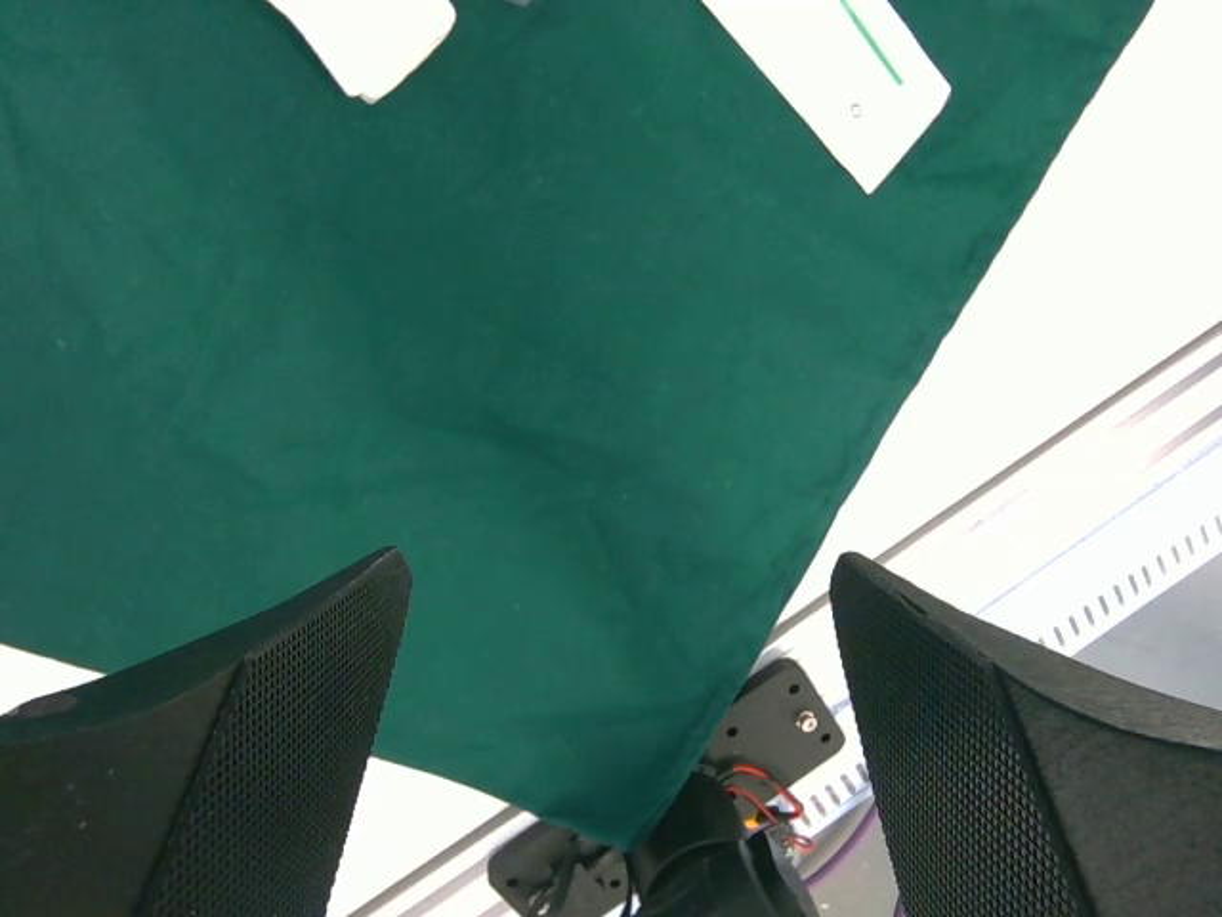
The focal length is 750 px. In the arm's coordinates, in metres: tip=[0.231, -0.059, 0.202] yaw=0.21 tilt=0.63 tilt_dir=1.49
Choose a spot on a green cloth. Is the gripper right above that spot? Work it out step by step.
Green cloth: pixel (554, 323)
Where the gripper would land: (534, 398)
Offset right in the picture ≈ 0.010 m
Offset up in the picture ≈ 0.033 m
Picture right, in the arm's axes = (cos(yaw), sin(yaw)) = (cos(0.21), sin(0.21)) = (0.978, 0.208)
Picture up, in the arm's axes = (-sin(yaw), cos(yaw)) = (-0.208, 0.978)
Move = offset right × picture right + offset up × picture up = 0.010 × (0.978, 0.208) + 0.033 × (-0.208, 0.978) = (0.003, 0.034) m
Target = tip + move = (0.231, -0.059) + (0.003, 0.034) = (0.234, -0.025) m
Distance to move = √(0.003² + 0.034²) = 0.034 m
Lined up (within 0.02 m)? 0.034 ≥ 0.02, so no
